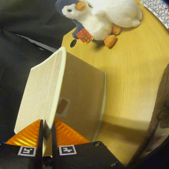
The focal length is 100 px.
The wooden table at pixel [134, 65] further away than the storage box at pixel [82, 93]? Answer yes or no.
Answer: yes
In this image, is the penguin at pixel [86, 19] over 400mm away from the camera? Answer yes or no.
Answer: no
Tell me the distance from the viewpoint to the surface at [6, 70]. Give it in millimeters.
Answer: around 620mm
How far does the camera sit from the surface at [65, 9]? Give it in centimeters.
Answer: around 20.6cm
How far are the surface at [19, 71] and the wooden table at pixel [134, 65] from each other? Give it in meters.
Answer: around 0.795m
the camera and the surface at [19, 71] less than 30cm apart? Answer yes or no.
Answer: no
